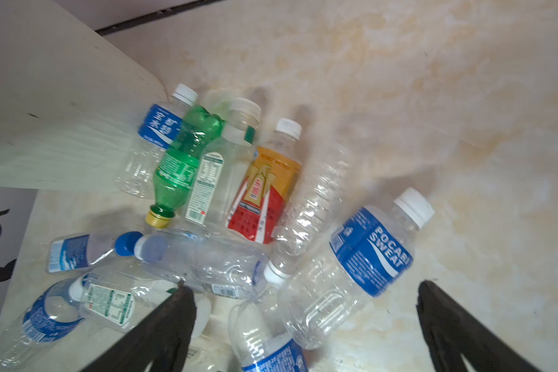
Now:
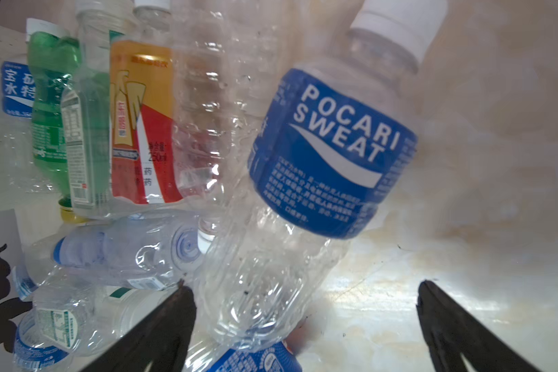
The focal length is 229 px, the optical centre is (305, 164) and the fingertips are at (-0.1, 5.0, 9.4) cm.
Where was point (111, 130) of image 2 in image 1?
[244, 190]
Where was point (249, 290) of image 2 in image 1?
[320, 309]
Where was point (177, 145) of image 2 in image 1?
[292, 218]
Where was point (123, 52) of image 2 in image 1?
[273, 157]
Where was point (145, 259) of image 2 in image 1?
[232, 274]
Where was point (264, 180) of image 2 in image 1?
[347, 258]
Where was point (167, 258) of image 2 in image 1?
[248, 277]
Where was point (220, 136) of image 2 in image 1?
[312, 220]
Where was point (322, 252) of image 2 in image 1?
[361, 301]
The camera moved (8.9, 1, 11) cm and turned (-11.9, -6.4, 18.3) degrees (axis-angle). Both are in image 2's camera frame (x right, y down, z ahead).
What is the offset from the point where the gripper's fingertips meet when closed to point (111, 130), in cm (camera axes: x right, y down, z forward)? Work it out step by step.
In image 1: (244, 190)
Lens distortion: small
With the camera's turn undone = (244, 190) rotated by (11.9, 6.4, -18.3) degrees = (274, 156)
Shift in x = 274 − 111 = 163 px
Pixels from centre = 274 − 305 = -31 px
Depth = (focal length × move right − pixels from centre × move ahead) / shift = (229 × 8.9 − (-31) × 11) / 163 = (2038.1 − (-341)) / 163 = 2379.1 / 163 = 14.6 cm
Right of the camera ≈ -12.3 cm
Down from the camera ≈ -2.0 cm
Offset = (right, down, depth) − fingertips = (-12.3, -2.0, 14.6) − (-0.1, 5.0, 9.4) = (-12.2, -7.0, 5.2) cm
Would closing now pinch that exact spot? no
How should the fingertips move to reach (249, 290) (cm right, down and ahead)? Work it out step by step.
In image 1: (320, 309)
Lens distortion: small
With the camera's turn undone = (320, 309) rotated by (11.9, 6.4, -18.3) degrees = (378, 238)
Shift in x = 378 − 249 = 129 px
Pixels from centre = 378 − 305 = 73 px
Depth = (focal length × move right − pixels from centre × move ahead) / shift = (229 × 8.9 − 73 × 11) / 129 = (2038.1 − 803) / 129 = 1235.1 / 129 = 9.6 cm
Right of the camera ≈ -2.3 cm
Down from the camera ≈ 5.0 cm
Offset = (right, down, depth) − fingertips = (-2.3, 5.0, 9.6) − (-0.1, 5.0, 9.4) = (-2.2, 0.0, 0.2) cm
Would closing now pinch that exact spot? maybe
